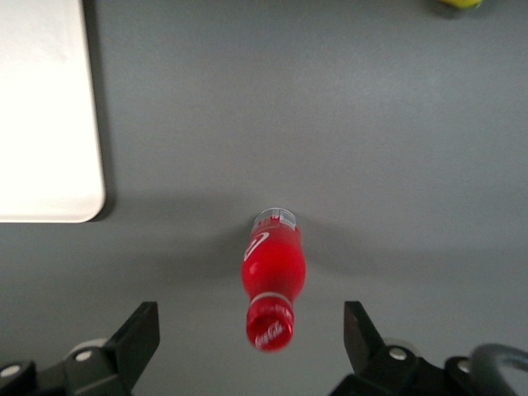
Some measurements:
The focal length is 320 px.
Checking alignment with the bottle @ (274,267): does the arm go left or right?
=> right
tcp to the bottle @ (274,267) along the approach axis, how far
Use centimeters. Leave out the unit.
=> 7.0
